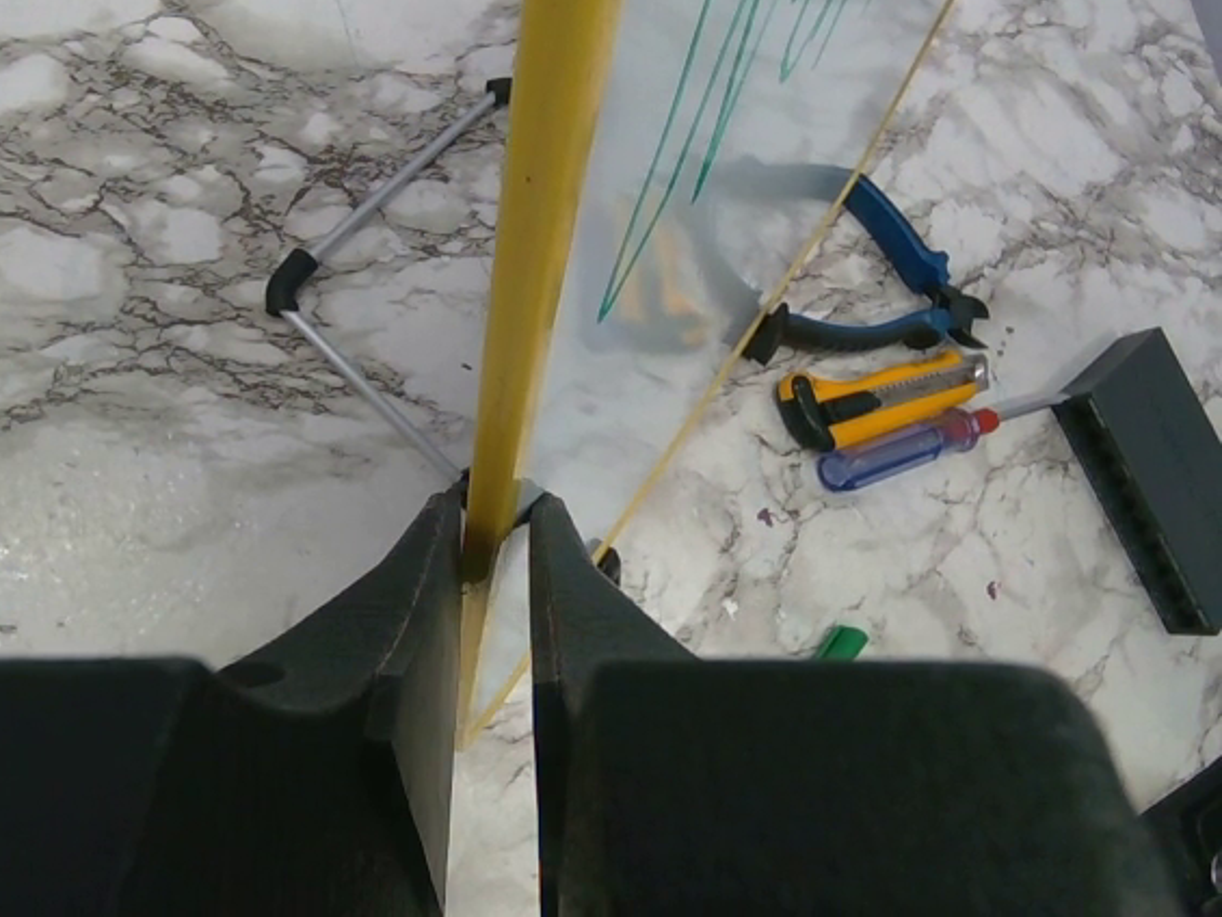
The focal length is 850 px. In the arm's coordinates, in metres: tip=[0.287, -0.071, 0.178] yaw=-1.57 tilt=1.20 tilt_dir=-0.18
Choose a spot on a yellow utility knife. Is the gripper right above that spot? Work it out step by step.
Yellow utility knife: pixel (829, 414)
Where the gripper would land: (312, 583)
Gap right in the picture ~ 0.225 m
Gap up in the picture ~ 0.083 m
Picture right, in the arm's axes = (cos(yaw), sin(yaw)) = (cos(-1.57), sin(-1.57)) = (0.001, -1.000)
Picture up, in the arm's axes = (-sin(yaw), cos(yaw)) = (1.000, 0.001)
Move = gap right * picture right + gap up * picture up = 0.225 * (0.001, -1.000) + 0.083 * (1.000, 0.001) = (0.083, -0.225) m
Goal = tip + move = (0.287, -0.071) + (0.083, -0.225) = (0.370, -0.296) m
Distance to move = sqrt(0.083**2 + (-0.225)**2) = 0.240 m
Lined up (within 0.02 m)? 0.240 >= 0.02, so no
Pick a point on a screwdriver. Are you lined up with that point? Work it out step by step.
Screwdriver: pixel (954, 431)
Where the gripper would land: (312, 583)
Gap right in the picture ~ 0.312 m
Gap up in the picture ~ 0.086 m
Picture right, in the arm's axes = (cos(yaw), sin(yaw)) = (cos(-1.57), sin(-1.57)) = (0.001, -1.000)
Picture up, in the arm's axes = (-sin(yaw), cos(yaw)) = (1.000, 0.001)
Move = gap right * picture right + gap up * picture up = 0.312 * (0.001, -1.000) + 0.086 * (1.000, 0.001) = (0.086, -0.312) m
Goal = tip + move = (0.287, -0.071) + (0.086, -0.312) = (0.373, -0.383) m
Distance to move = sqrt(0.086**2 + (-0.312)**2) = 0.324 m
Lined up (within 0.02 m)? 0.324 >= 0.02, so no
